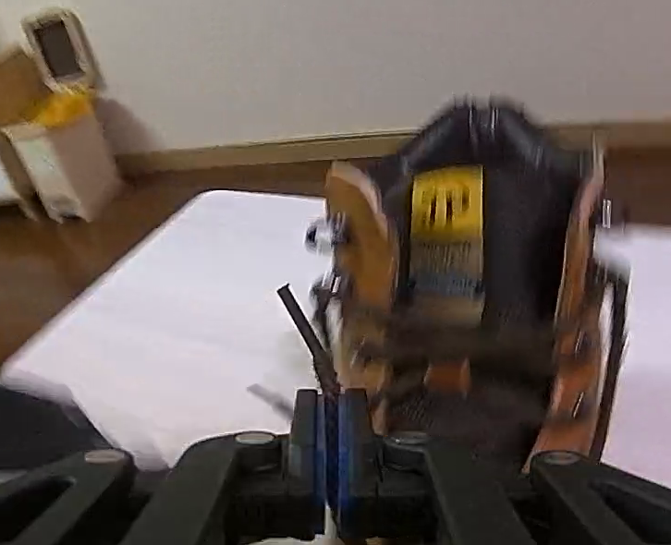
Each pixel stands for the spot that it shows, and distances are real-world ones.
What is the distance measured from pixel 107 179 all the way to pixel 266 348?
7.262 feet

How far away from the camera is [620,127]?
69.69 inches

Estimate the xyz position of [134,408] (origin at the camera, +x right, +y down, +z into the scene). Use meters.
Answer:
(-0.127, 0.087, 0.415)

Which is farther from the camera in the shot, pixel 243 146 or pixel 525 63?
pixel 243 146

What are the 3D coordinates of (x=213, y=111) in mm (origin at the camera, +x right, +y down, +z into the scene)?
(-416, -546, 2254)

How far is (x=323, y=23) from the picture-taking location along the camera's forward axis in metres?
1.906

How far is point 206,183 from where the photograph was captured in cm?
231.0

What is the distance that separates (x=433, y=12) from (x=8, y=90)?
1615 mm

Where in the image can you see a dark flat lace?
(310,338)

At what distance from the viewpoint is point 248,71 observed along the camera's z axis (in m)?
2.106

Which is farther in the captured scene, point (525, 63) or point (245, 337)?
point (525, 63)

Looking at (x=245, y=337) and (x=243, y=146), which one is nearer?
(x=245, y=337)

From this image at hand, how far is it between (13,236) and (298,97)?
1.264 m

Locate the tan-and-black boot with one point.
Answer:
(475,288)

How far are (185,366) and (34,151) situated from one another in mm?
2136

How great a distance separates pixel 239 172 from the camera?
7.581ft

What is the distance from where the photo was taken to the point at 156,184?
2.441 metres

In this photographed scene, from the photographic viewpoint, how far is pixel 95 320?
1.666 ft

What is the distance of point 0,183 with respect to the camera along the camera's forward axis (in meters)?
2.400
